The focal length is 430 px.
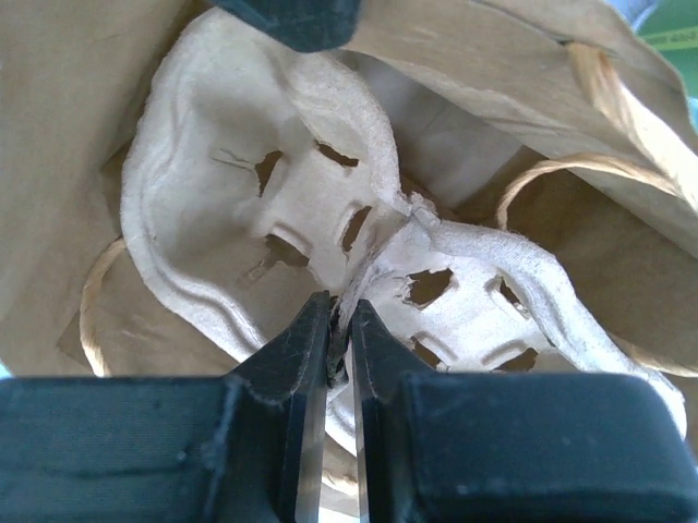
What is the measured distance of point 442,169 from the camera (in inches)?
7.52

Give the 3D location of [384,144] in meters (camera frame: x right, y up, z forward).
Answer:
(0.010, 0.034, 0.124)

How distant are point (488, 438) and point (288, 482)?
43 mm

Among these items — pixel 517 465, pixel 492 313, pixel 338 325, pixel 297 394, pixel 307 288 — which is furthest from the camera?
pixel 307 288

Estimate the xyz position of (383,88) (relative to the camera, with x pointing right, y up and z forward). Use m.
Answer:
(0.014, 0.071, 0.176)

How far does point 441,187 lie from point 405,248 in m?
0.072

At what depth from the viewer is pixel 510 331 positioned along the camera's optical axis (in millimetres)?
159

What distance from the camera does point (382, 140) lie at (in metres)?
0.124

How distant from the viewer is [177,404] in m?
0.033

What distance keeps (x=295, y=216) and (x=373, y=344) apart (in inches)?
3.60

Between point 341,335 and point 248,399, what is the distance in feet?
0.288

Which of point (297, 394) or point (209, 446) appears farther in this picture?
point (297, 394)

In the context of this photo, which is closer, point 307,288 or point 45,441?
point 45,441

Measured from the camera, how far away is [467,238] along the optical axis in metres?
0.129

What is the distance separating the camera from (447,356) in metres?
0.166

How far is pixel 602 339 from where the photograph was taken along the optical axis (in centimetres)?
13.0

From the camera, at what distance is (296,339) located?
4.11 inches
